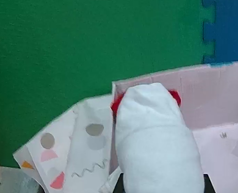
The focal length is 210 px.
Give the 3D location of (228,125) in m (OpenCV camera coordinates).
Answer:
(0.169, 0.044, 0.298)

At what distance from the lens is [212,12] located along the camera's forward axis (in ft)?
1.17

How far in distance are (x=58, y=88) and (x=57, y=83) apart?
0.01 metres

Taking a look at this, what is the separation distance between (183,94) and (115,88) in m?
0.09

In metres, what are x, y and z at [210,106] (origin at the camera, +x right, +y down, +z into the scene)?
(0.129, 0.013, 0.283)

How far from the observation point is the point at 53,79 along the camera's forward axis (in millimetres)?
449

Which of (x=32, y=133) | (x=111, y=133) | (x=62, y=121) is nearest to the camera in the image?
(x=111, y=133)

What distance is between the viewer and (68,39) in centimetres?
40.0

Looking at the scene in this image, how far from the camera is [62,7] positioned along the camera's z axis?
365 millimetres

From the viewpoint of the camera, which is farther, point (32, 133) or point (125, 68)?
point (32, 133)

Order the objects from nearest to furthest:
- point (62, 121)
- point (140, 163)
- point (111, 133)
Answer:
point (140, 163) → point (111, 133) → point (62, 121)

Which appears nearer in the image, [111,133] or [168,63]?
[111,133]

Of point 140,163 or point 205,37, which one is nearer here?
point 140,163

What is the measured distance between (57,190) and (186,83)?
11.92 inches

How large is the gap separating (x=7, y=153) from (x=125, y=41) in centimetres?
48.0

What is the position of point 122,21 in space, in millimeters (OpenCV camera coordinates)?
(3, -140, 381)

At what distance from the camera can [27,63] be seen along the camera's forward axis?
42.6cm

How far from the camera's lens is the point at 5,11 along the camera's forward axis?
359 millimetres

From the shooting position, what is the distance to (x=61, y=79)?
449mm

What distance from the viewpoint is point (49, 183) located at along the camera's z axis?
1.223ft

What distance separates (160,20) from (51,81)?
0.26m

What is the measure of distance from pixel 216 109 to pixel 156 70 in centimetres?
17.9

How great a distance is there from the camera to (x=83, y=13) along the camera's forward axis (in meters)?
0.37
